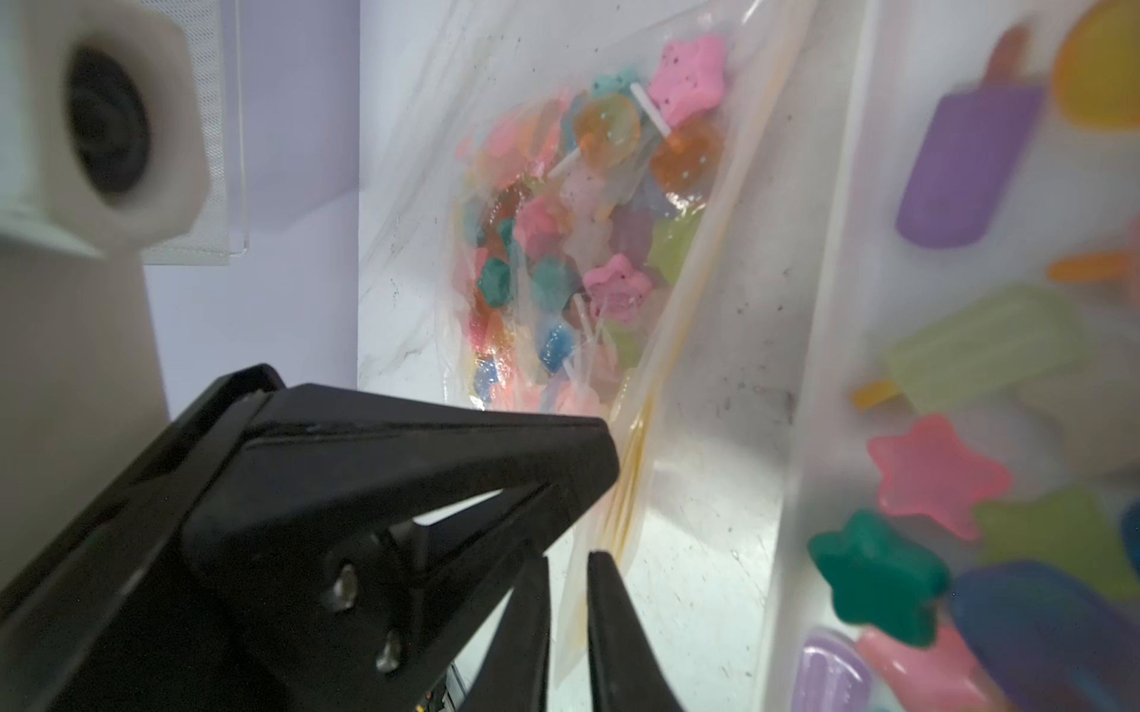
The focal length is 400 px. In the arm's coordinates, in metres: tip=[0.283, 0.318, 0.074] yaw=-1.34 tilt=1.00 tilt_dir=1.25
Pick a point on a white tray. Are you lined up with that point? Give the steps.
White tray: pixel (892, 285)
Going straight down, the gripper lands at: (707, 514)
Gap right in the image ~ 0.049 m
Gap up in the image ~ 0.064 m
Image right, in the arm's axes = (cos(yaw), sin(yaw)) = (cos(-1.34), sin(-1.34)) = (0.229, -0.973)
Image up, in the arm's axes = (-sin(yaw), cos(yaw)) = (0.973, 0.229)
Move = gap right * image right + gap up * image up = 0.049 * (0.229, -0.973) + 0.064 * (0.973, 0.229) = (0.073, -0.033) m
New position = tip + move = (0.283, 0.318) + (0.073, -0.033) = (0.356, 0.285) m
Length of the move = sqrt(0.073**2 + (-0.033)**2) = 0.080 m
Lined up (within 0.02 m)? 0.080 >= 0.02, so no
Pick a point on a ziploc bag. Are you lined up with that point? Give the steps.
Ziploc bag: pixel (595, 194)
Going straight down, the gripper lands at: (707, 514)
Gap right in the image ~ -0.041 m
Gap up in the image ~ 0.106 m
Image right, in the arm's axes = (cos(yaw), sin(yaw)) = (cos(-1.34), sin(-1.34)) = (0.229, -0.973)
Image up, in the arm's axes = (-sin(yaw), cos(yaw)) = (0.973, 0.229)
Move = gap right * image right + gap up * image up = -0.041 * (0.229, -0.973) + 0.106 * (0.973, 0.229) = (0.094, 0.064) m
New position = tip + move = (0.283, 0.318) + (0.094, 0.064) = (0.377, 0.382) m
Length of the move = sqrt(0.094**2 + 0.064**2) = 0.114 m
Lined up (within 0.02 m)? 0.114 >= 0.02, so no
